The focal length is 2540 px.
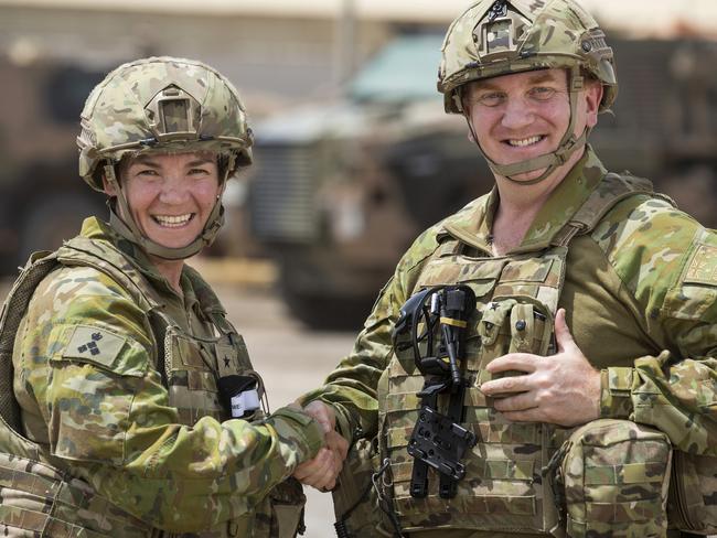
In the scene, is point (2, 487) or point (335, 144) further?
point (335, 144)

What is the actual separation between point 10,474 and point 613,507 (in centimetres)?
149

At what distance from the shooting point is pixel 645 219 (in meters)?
6.19

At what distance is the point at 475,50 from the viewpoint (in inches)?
253

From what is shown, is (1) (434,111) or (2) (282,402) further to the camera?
(1) (434,111)

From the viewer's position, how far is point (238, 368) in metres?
6.84

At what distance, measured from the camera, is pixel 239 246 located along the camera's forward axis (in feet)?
111

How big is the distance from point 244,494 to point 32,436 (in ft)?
1.78

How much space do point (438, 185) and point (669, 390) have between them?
54.5 feet

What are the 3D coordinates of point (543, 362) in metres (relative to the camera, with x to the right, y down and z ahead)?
(0.44, 0.22, 6.06)

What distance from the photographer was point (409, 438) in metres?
6.53

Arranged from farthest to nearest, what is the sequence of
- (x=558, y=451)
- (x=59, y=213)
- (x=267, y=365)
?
(x=59, y=213)
(x=267, y=365)
(x=558, y=451)

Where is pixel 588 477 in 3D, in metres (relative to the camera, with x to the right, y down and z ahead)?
(0.53, 0.49, 5.90)

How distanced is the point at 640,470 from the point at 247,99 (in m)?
32.7

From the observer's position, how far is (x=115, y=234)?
22.0 feet

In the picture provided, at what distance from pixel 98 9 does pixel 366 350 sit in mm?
54270

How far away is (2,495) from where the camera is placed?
6269 millimetres

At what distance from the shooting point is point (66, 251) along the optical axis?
6418 millimetres

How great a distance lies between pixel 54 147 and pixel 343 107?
4.86m

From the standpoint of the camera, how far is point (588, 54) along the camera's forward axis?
21.0 feet

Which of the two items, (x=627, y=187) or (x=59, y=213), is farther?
(x=59, y=213)

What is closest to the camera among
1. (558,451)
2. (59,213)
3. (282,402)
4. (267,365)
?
(558,451)

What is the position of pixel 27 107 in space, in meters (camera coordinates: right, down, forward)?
(-3.69, -1.80, 28.29)
